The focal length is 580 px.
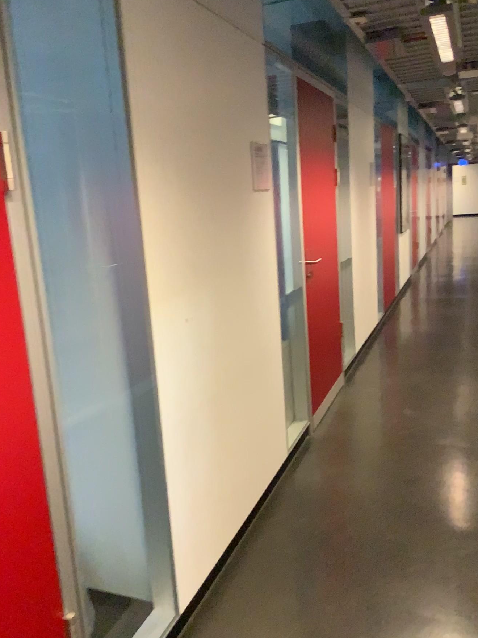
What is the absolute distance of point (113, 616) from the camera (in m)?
2.01

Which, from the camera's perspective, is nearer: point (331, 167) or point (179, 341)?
point (179, 341)

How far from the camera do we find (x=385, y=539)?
96.5 inches

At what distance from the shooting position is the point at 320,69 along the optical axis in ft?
12.6

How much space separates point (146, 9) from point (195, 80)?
360 millimetres

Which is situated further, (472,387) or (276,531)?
(472,387)

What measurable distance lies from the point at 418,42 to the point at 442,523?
2.73 metres

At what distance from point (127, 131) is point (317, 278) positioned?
7.51 feet

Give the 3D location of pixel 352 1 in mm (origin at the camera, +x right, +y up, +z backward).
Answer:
(540, 1505, -2685)

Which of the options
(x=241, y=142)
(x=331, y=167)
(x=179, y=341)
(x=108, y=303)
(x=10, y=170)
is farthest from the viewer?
(x=331, y=167)

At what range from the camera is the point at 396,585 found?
2169mm

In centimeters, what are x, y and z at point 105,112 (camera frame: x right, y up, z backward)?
(-39, 60, -166)

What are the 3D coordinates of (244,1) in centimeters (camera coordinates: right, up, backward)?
(2, 140, -250)

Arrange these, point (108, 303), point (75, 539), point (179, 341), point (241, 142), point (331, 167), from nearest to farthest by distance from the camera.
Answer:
point (108, 303)
point (179, 341)
point (75, 539)
point (241, 142)
point (331, 167)

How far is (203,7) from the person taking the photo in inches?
82.5

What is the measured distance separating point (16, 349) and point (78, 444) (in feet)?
2.95

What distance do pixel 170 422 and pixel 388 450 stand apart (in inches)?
69.6

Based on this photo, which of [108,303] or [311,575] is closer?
[108,303]

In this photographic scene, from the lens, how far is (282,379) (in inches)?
119

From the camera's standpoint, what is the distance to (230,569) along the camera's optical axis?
2336 millimetres

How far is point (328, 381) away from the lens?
399cm

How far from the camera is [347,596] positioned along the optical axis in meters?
2.13

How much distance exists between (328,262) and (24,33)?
2.58 m
